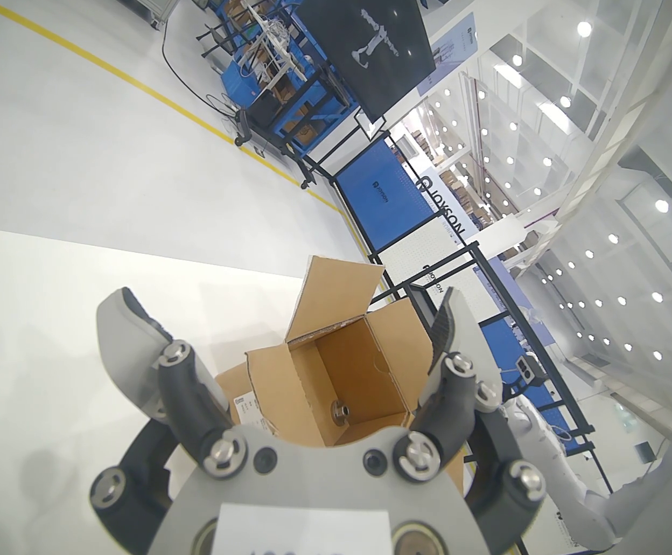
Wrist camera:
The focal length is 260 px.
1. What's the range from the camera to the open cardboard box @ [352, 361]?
0.61 meters
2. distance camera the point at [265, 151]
2.74 meters
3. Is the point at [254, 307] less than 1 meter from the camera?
yes
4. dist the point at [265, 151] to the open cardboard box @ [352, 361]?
2.76 meters
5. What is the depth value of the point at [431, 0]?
2.72 meters
